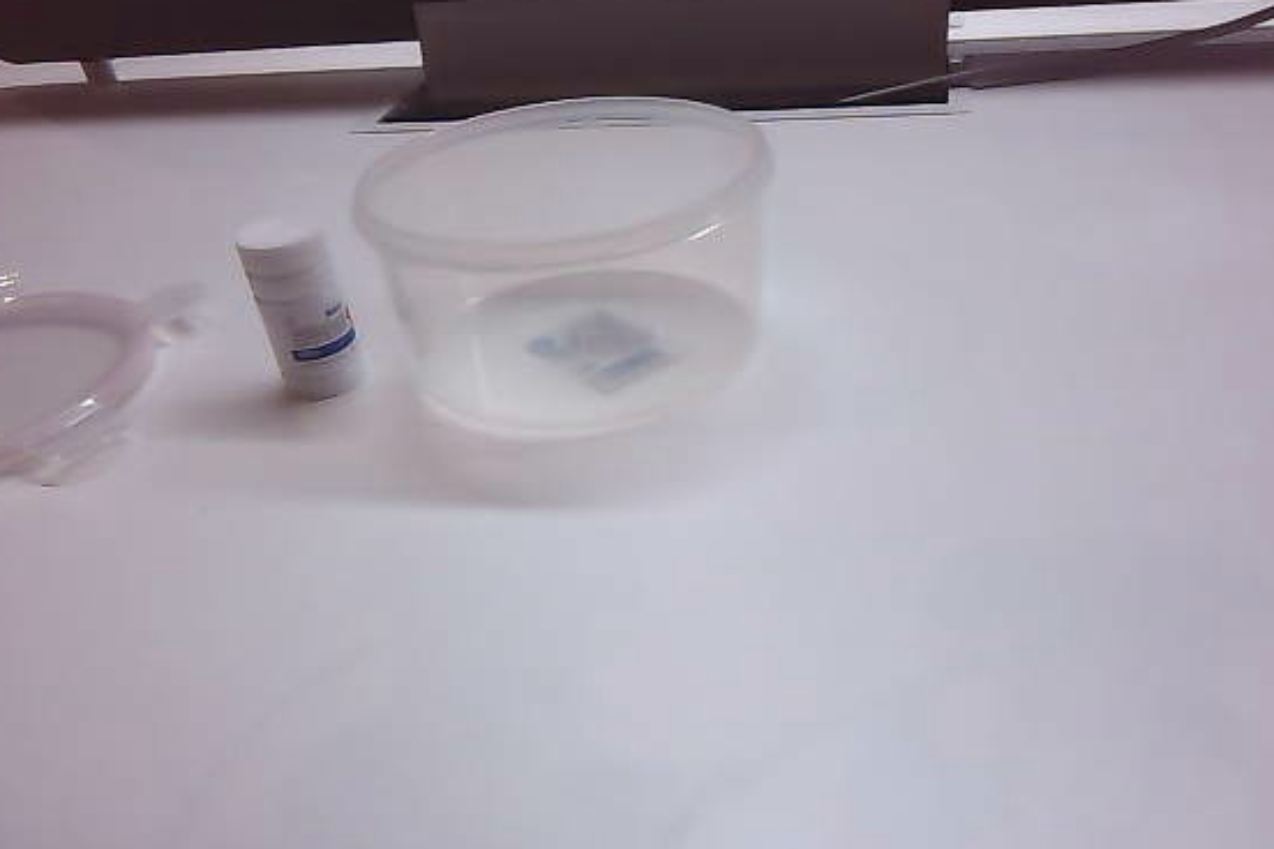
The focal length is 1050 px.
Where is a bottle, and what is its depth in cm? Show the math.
Pixel: (301, 312)
Endpoints: (272, 223), (335, 396)
Size in pixels = sqrt((335 - 272)^2 + (396 - 223)^2) = 184 px
Real size: about 6.8 cm
Depth = focal length * real size / size in pixels = 1050 * 6.8 / 184 = 38.8 cm
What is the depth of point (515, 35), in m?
0.719
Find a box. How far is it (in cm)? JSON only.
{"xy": [564, 264], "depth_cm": 32.5}
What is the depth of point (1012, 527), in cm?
30.0
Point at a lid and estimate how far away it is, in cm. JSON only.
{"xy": [1, 381], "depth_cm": 44.4}
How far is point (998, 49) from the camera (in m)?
0.673
